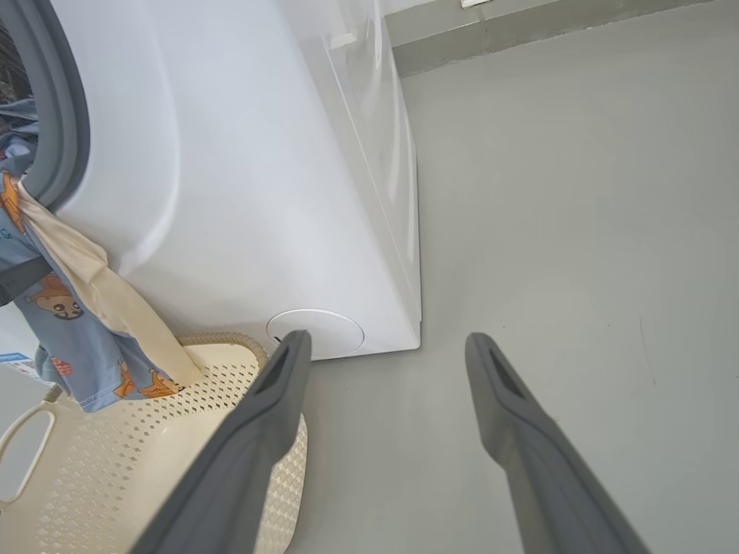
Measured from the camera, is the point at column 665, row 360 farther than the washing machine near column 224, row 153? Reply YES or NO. YES.
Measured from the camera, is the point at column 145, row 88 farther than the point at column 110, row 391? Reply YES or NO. NO.
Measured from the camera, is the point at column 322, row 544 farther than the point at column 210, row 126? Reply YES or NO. YES.
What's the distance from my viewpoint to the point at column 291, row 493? 13.4 in.
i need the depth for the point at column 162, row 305 14.6 in.
